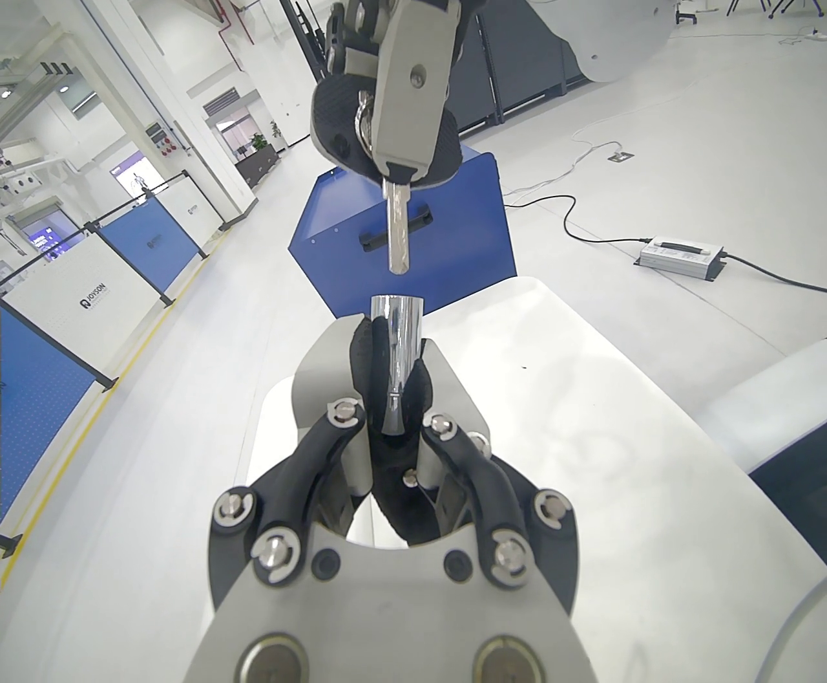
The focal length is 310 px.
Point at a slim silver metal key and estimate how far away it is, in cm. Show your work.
Location: (398, 227)
Edge pixels: (396, 184), (396, 274)
Size in the image = 274 - 184 = 90 px
True size: about 3.2 cm
Depth = focal length * true size / size in the image = 310 * 3.2 / 90 = 11.0 cm
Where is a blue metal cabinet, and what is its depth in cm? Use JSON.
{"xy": [336, 223], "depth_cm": 62.3}
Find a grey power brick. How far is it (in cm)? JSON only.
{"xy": [681, 254], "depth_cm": 115.9}
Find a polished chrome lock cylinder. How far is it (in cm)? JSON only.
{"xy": [394, 350], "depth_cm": 10.9}
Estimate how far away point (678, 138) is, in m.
1.897
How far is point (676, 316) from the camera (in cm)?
106.6
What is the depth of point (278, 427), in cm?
57.7
